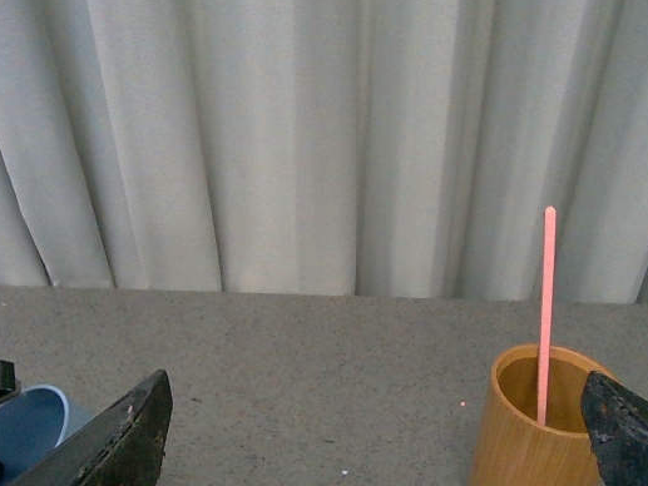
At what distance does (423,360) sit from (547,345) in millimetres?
199

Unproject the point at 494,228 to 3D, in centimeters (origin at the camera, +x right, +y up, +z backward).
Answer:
(20.9, 1.7, -61.1)

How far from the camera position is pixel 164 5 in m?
0.485

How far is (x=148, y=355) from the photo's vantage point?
1.724ft

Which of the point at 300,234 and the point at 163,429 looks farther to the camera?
the point at 300,234

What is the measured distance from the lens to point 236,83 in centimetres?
52.5

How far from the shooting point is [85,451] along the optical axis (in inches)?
2.88

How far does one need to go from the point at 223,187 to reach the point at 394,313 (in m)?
0.250

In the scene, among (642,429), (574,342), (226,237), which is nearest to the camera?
(642,429)

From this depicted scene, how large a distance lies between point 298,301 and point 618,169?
1.302 feet

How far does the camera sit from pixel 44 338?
0.552 metres

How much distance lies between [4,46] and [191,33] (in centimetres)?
17.8

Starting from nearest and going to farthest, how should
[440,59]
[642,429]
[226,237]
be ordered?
[642,429], [440,59], [226,237]

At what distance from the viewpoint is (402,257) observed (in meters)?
0.616

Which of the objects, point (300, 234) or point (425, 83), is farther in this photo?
point (300, 234)

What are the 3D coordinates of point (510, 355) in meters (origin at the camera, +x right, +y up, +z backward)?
(0.128, -0.077, -0.337)

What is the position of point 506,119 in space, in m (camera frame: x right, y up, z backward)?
(0.201, 0.135, -0.554)

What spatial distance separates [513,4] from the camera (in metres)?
0.503

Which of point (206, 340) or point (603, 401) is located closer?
point (603, 401)

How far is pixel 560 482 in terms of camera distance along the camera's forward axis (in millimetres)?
289

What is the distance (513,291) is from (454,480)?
0.978ft

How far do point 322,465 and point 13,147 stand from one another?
460mm

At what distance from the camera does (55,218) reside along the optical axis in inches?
23.21
